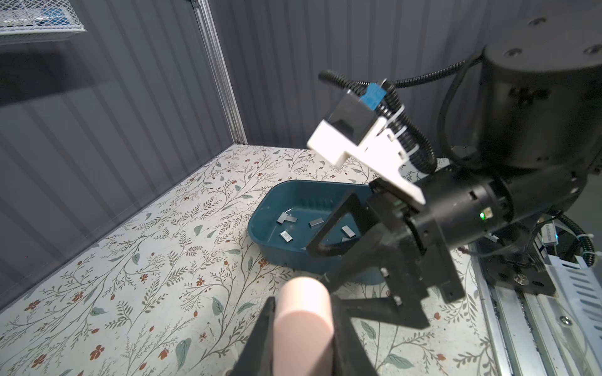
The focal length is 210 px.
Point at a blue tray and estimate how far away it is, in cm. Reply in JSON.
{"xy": [310, 199], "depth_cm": 44.2}
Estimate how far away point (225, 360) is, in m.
0.26
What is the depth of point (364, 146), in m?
0.15
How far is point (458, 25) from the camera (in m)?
0.46
